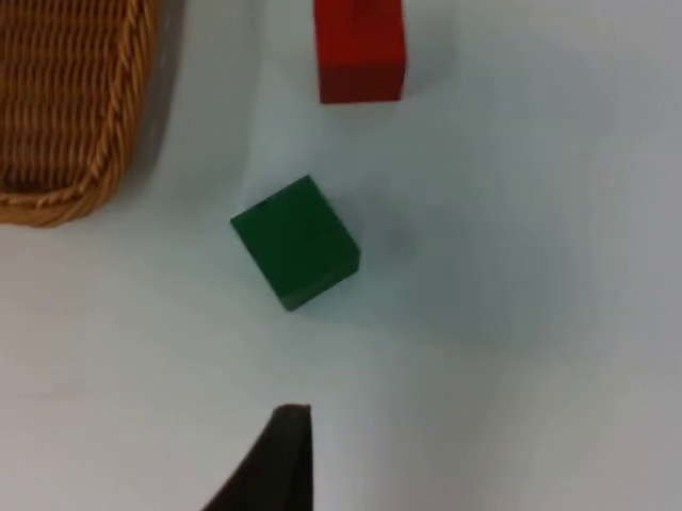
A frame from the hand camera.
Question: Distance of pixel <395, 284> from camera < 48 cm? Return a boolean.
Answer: True

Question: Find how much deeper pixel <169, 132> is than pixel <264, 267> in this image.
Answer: Something like 6.6 cm.

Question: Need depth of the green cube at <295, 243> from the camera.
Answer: Looks like 33.0 cm.

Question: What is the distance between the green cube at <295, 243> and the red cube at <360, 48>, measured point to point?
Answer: About 11.4 cm, straight-line.

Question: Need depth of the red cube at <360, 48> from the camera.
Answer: Roughly 35.3 cm.

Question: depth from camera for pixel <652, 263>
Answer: The camera is 37.7 cm from pixel <652, 263>.

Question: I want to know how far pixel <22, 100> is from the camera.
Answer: Looks like 38.6 cm.

